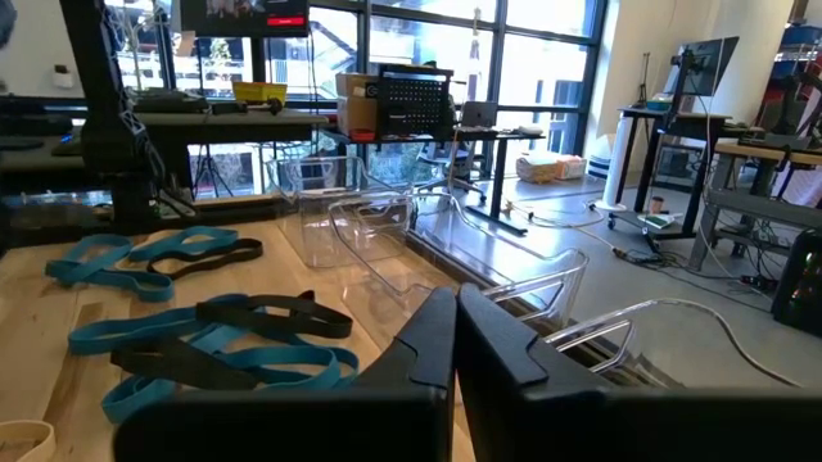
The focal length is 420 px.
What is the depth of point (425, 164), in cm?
380.8
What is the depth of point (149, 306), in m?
0.449
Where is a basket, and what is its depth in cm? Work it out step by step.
Pixel: (252, 91)
Edge pixels: (234, 91), (285, 93)
Size in pixels = √((285 − 234)² + (93 − 91)²) = 51 px
Real size ≈ 15.3 cm
Depth = focal length × real size / size in pixels = 420 × 15.3 / 51 = 126.0 cm
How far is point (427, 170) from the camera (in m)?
3.831
